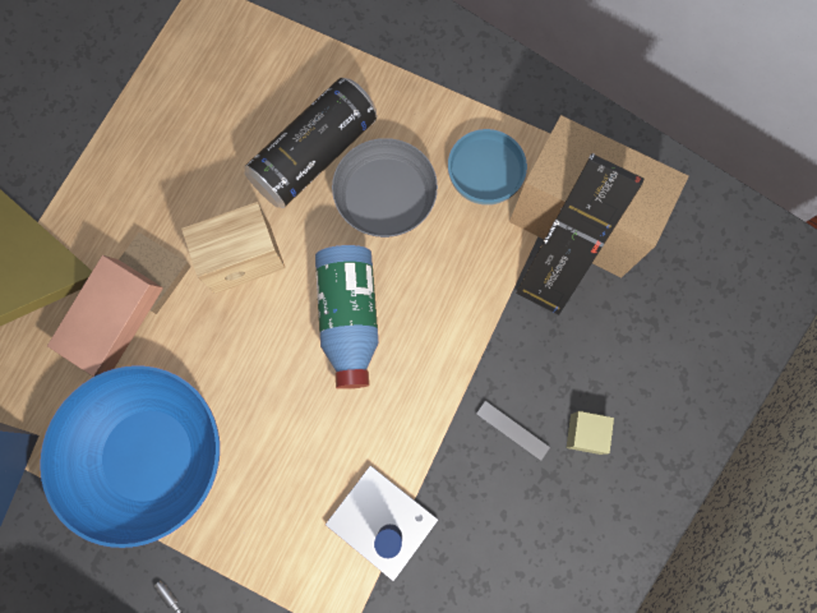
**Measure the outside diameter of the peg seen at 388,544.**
approx. 22 mm

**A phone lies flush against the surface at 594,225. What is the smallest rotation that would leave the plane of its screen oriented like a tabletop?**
approx. 61 deg

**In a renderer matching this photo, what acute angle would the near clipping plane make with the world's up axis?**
approx. 77 deg

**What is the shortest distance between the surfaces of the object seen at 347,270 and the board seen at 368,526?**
approx. 69 mm

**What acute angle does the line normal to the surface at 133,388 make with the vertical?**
approx. 43 deg

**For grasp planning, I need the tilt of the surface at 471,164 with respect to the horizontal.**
approx. 0 deg

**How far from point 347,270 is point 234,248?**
approx. 102 mm

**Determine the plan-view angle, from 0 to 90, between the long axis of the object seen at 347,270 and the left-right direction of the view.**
approx. 85 deg

